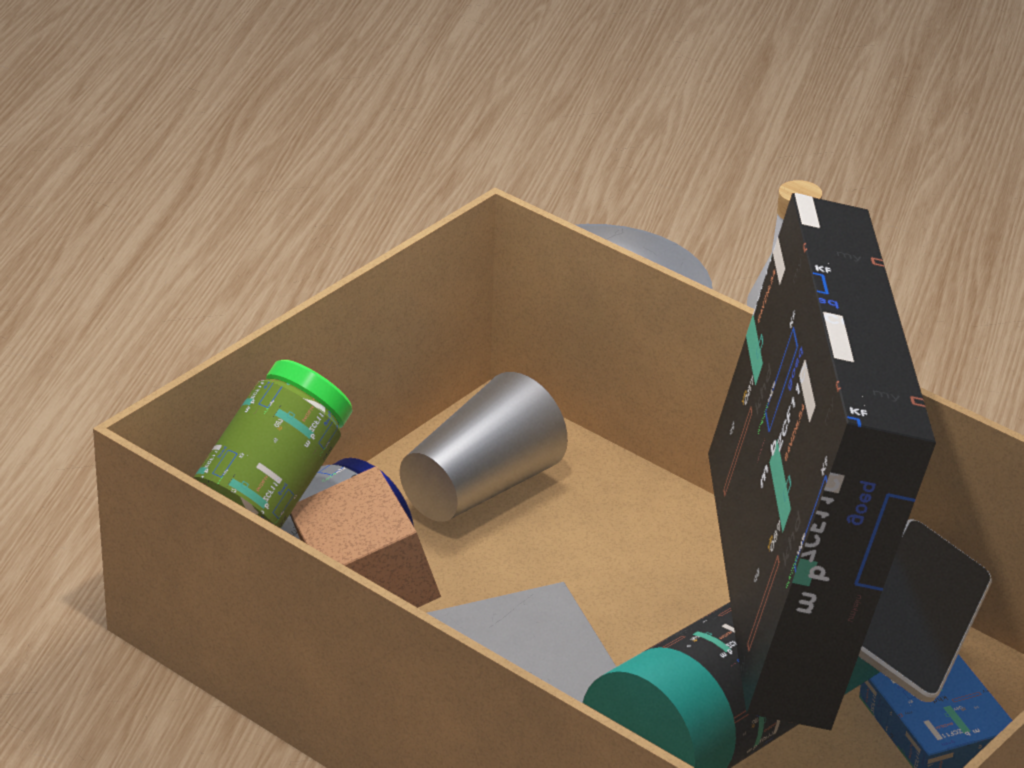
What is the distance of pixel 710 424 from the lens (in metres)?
2.055

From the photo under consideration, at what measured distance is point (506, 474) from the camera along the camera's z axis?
2032 mm

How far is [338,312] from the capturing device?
6.569 feet

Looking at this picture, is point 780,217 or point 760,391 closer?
point 760,391

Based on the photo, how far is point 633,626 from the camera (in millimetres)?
1964

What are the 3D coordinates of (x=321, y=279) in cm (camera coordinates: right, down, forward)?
(-15.3, -8.4, 230.5)

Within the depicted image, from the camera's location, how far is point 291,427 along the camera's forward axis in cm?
182.4

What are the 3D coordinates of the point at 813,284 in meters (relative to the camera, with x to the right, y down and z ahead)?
(0.182, -0.060, 1.732)

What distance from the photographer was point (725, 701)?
5.642 feet

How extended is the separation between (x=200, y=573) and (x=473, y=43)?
35.90 inches

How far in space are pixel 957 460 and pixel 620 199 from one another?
58.1 cm

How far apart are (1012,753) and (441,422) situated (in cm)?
62.9

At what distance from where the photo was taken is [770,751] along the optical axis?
73.46 inches

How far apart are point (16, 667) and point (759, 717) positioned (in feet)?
1.677

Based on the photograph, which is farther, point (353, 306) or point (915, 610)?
point (353, 306)

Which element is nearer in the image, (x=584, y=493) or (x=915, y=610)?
(x=915, y=610)

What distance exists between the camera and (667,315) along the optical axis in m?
2.035
